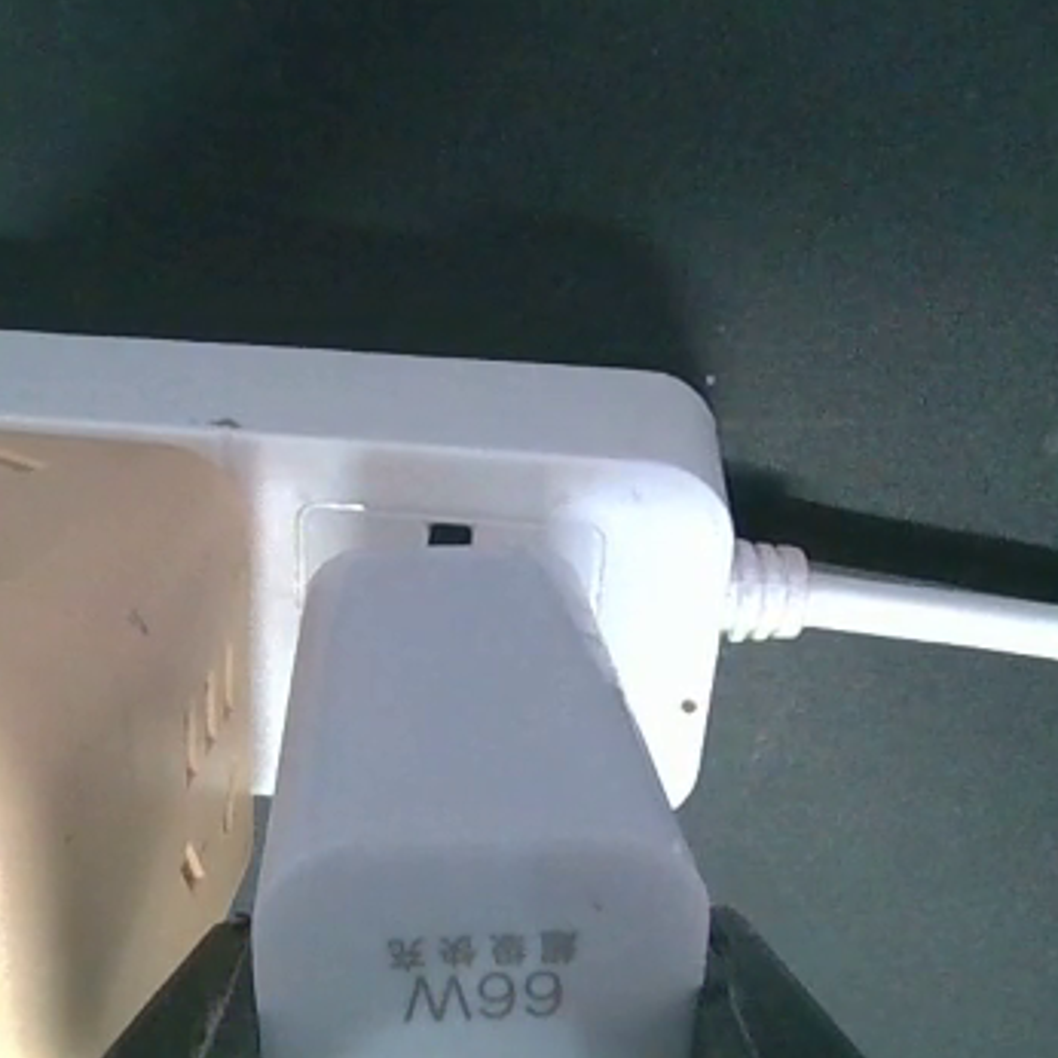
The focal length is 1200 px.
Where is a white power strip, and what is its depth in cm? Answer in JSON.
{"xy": [588, 466], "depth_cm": 12.6}
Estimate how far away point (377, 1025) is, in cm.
7.5
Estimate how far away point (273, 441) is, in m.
0.126
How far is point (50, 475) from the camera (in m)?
0.112
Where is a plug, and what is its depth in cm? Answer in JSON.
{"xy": [481, 915], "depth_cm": 7.4}
